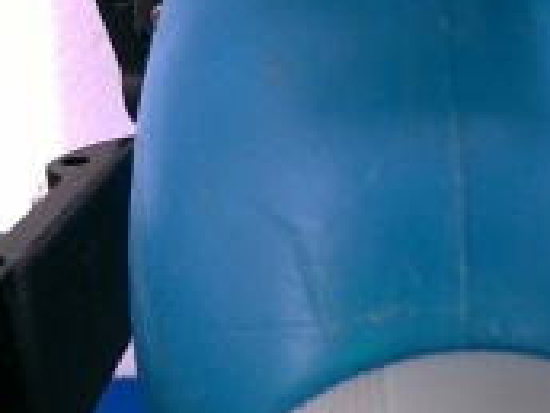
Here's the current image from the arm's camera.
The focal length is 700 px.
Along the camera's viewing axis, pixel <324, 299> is 6.3 centimetres out.
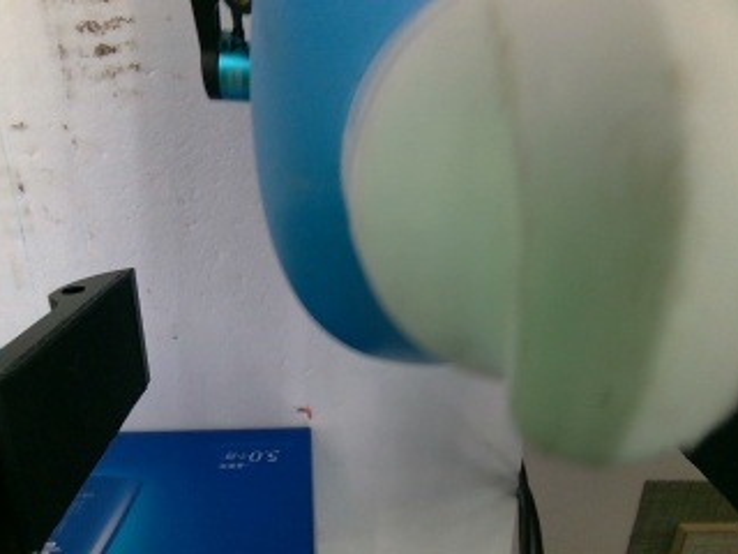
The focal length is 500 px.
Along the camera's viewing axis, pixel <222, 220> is 27.5 centimetres out.
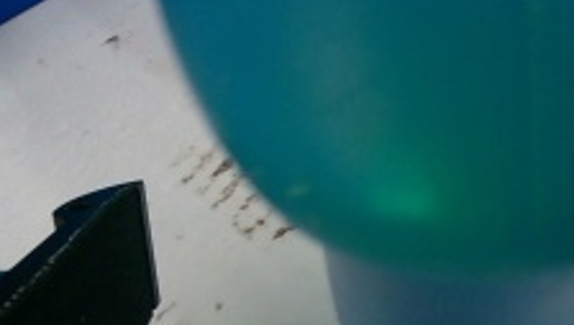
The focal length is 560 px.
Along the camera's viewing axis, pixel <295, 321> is 18.8 centimetres out.
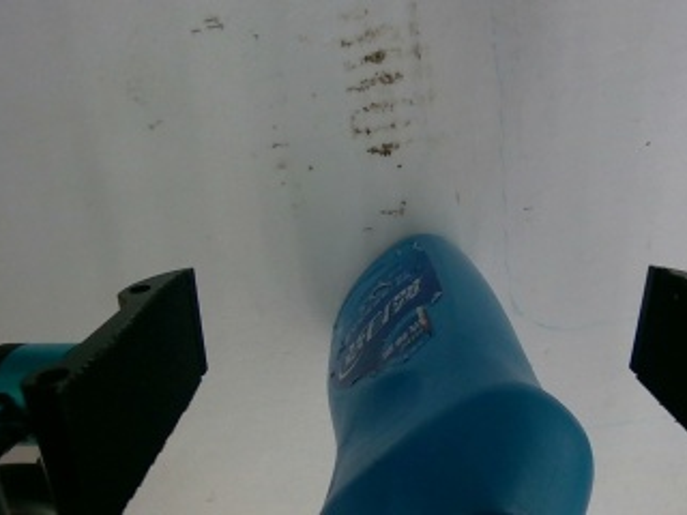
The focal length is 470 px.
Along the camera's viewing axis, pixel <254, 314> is 27.3 centimetres out.
